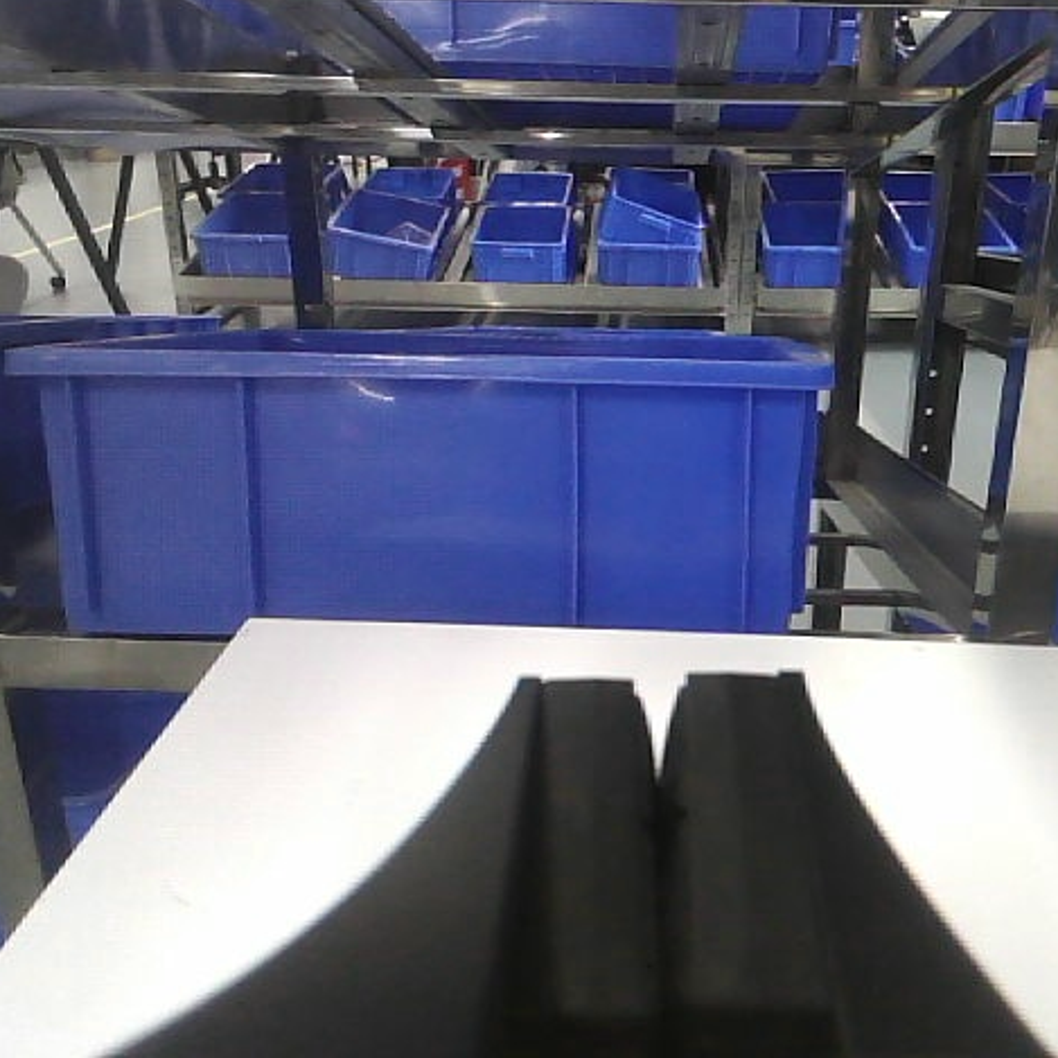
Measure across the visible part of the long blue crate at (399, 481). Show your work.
True size ≈ 43.9 cm
Edges: (51, 485), (811, 478)
Size in pixels = sqrt((811 - 51)^2 + (485 - 478)^2) = 760 px
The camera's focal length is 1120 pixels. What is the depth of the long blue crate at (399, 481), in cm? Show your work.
Depth = focal length * true size / size in pixels = 1120 * 43.9 / 760 = 64.7 cm
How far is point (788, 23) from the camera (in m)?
0.923
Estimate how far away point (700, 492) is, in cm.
63.6
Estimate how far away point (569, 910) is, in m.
0.082
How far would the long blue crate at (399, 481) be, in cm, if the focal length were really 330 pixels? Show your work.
Depth = focal length * true size / size in pixels = 330 * 43.9 / 760 = 19.1 cm
